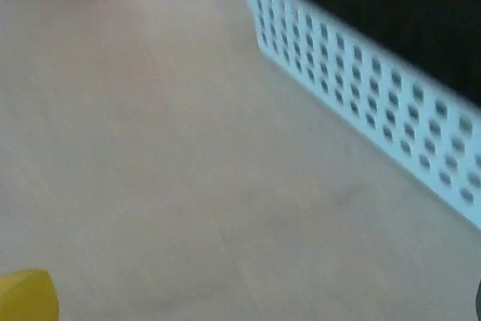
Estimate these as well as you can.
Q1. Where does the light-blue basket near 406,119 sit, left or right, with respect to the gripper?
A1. right

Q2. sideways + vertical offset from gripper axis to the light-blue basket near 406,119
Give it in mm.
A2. 83 millimeters to the right, 32 millimeters down

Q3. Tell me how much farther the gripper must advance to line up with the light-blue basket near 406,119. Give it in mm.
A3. approx. 156 millimeters

